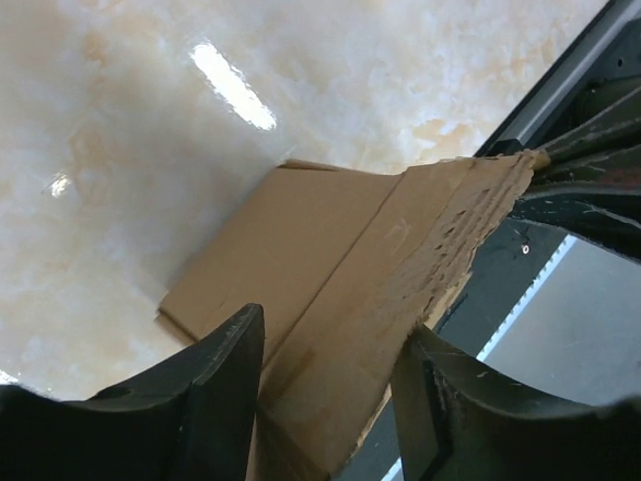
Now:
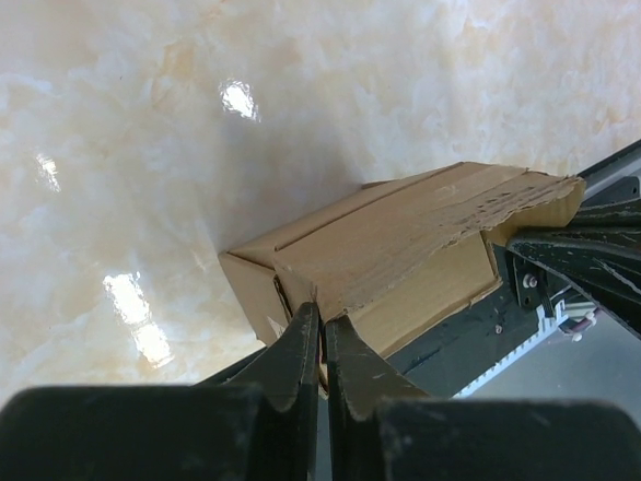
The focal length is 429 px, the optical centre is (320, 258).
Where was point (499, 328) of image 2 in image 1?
[525, 247]
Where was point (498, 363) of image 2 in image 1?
[536, 279]
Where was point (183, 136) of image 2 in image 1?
[127, 216]
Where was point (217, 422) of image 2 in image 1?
on the gripper
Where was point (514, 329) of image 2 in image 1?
[542, 242]
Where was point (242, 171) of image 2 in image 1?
[199, 220]
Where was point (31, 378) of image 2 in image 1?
hidden
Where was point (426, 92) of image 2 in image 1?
[359, 47]
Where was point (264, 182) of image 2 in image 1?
[225, 220]
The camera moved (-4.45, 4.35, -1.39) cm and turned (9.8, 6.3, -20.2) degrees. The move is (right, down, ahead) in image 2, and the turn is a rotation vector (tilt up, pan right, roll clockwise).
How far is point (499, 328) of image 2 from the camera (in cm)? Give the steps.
In image 1: (525, 247)
Lens distortion: small
Corrected for the turn = (525, 247) rotated by (-9.8, -6.3, 20.2) degrees = (453, 381)
Disparity in y = 381 − 328 = 53 px
Pixels from centre = 381 − 258 = 123 px
Depth = (focal length × move down − pixels from centre × move ahead) / disparity = (429 × 4.35 − 123 × (-1.39)) / 53 = (1866.15 − (-170.97)) / 53 = 2037.12 / 53 = 38.4 cm
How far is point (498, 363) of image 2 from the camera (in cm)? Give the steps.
In image 1: (536, 279)
Lens distortion: small
Corrected for the turn = (536, 279) rotated by (-9.8, -6.3, 20.2) degrees = (455, 415)
Disparity in y = 415 − 363 = 52 px
Pixels from centre = 415 − 258 = 157 px
Depth = (focal length × move down − pixels from centre × move ahead) / disparity = (429 × 4.35 − 157 × (-1.39)) / 52 = (1866.15 − (-218.23)) / 52 = 2084.38 / 52 = 40.1 cm
